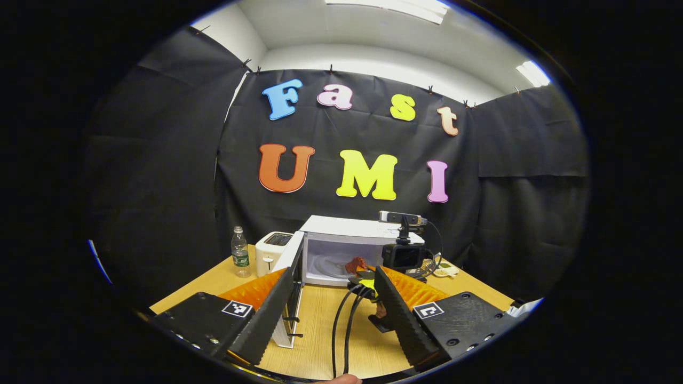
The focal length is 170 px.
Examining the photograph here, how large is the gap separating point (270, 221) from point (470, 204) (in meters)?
1.271

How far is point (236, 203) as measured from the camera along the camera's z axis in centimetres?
84.9

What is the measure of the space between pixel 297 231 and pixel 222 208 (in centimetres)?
67.2

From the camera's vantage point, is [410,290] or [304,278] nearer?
[410,290]

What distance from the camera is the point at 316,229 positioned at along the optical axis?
1.705 ft

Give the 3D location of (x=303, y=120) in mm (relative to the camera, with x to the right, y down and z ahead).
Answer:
(-197, -475, 864)

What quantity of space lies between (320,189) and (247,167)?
1.429 feet

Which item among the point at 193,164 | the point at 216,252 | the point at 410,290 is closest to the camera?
the point at 410,290

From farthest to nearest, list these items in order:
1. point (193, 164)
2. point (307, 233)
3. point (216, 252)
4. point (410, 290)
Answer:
point (216, 252)
point (193, 164)
point (307, 233)
point (410, 290)

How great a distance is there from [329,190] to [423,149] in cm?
64.2

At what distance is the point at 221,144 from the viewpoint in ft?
2.624

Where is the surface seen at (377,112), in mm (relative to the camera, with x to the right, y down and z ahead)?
(235, -569, 909)

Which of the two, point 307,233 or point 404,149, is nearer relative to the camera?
point 307,233

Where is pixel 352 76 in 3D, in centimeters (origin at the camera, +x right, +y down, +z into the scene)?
(9.0, -89.3, 87.0)

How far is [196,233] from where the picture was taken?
2.206ft

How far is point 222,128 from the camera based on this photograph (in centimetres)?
76.8

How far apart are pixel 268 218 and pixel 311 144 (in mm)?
516

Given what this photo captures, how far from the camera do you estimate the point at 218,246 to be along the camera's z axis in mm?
832

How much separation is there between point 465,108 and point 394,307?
5.193 feet

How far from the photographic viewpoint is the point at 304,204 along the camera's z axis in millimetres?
885

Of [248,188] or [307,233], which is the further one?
[248,188]

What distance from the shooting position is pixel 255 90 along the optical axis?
800 mm

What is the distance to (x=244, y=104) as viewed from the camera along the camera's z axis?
0.797 metres
